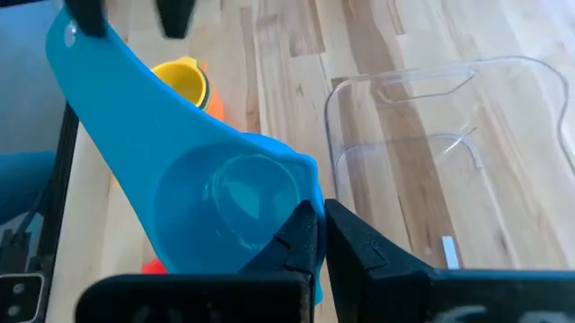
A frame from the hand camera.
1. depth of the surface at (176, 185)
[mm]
111 mm
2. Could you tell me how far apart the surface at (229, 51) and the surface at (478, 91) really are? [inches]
11.8 in
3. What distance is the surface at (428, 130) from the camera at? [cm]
31.2 cm
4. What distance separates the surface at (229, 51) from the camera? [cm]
37.4 cm
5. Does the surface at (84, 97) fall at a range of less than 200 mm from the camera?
Yes
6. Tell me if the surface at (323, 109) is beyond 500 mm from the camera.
No
